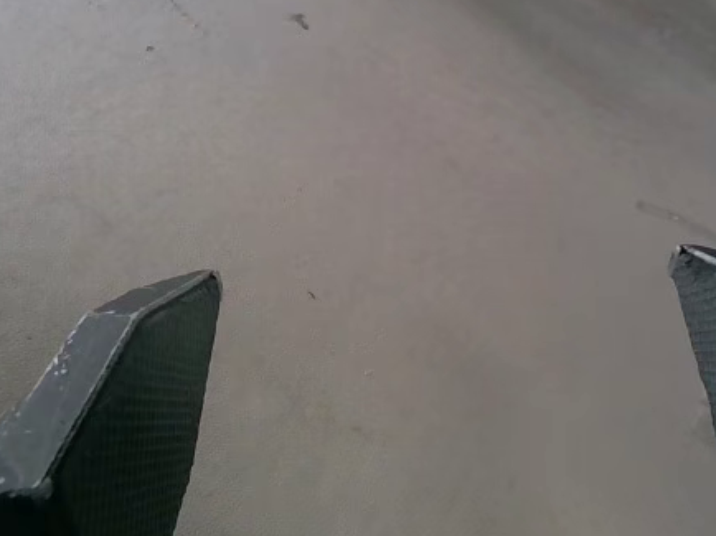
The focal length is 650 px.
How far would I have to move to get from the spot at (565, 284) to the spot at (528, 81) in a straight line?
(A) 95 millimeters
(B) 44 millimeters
A
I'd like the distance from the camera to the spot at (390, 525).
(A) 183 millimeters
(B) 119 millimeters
B
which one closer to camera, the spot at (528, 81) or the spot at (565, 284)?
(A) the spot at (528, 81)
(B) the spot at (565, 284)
B
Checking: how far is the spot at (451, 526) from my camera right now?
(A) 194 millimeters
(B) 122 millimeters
B
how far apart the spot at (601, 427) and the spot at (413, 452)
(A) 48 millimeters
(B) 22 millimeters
A
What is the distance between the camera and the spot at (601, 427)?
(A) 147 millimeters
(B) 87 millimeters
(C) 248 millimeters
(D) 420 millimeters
A
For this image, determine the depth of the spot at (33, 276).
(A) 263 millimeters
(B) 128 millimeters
B
